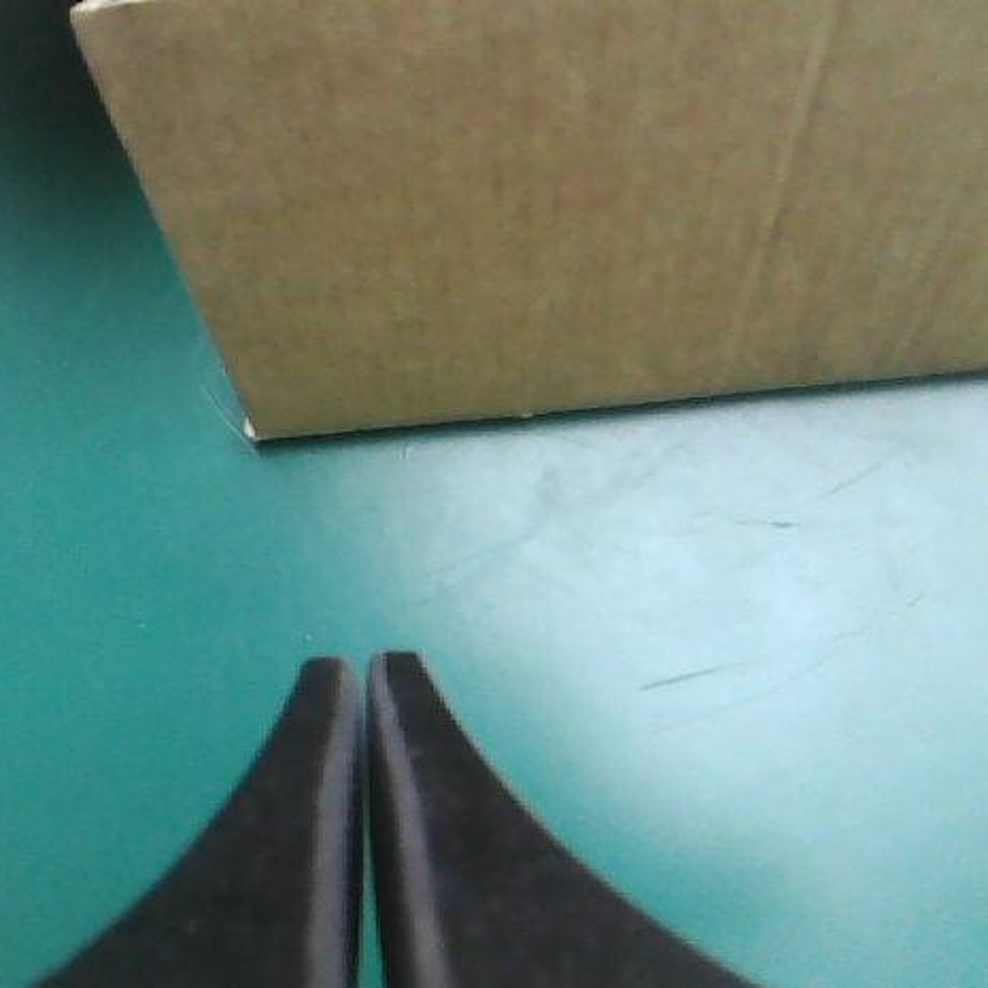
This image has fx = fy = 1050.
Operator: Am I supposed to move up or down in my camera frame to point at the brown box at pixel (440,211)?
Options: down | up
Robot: up
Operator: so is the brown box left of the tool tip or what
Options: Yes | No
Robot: No
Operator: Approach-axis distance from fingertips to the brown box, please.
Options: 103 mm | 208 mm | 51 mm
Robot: 51 mm
